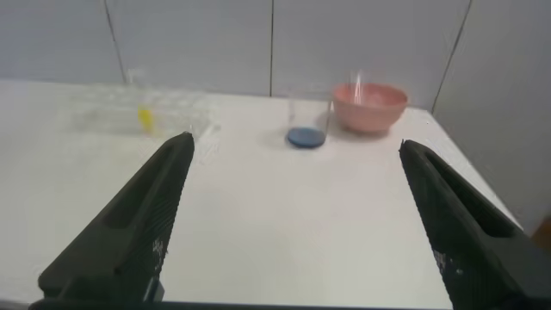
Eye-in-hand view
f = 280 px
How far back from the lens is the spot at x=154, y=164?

0.099 metres

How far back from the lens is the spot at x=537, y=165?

0.713 metres

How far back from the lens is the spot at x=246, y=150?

0.496 metres

